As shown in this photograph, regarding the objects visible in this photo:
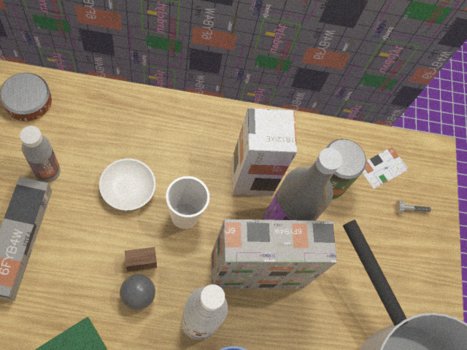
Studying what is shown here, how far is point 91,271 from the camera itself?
908mm

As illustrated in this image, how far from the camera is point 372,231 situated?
1000 millimetres

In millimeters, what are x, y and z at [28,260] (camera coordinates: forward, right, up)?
(898, -335, -140)

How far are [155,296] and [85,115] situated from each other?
0.357 metres

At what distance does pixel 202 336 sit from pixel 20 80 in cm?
55.1

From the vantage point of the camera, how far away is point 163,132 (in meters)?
1.020

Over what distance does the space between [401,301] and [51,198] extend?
2.069 ft

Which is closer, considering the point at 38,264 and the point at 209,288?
the point at 209,288

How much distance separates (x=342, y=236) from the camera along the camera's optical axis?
38.93 inches

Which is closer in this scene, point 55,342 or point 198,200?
point 55,342

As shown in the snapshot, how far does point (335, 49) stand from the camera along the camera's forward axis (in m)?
1.225

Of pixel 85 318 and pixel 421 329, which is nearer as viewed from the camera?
pixel 85 318

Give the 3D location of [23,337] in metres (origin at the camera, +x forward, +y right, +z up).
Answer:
(0.857, -0.326, -0.253)

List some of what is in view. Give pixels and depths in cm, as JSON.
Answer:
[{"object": "can", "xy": [25, 96], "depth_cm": 97.3}, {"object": "bowl", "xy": [127, 184], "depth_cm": 96.9}]

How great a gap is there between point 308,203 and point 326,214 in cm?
23.2

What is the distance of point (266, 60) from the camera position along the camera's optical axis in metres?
1.294

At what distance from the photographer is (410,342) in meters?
0.929

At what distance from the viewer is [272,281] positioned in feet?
2.872
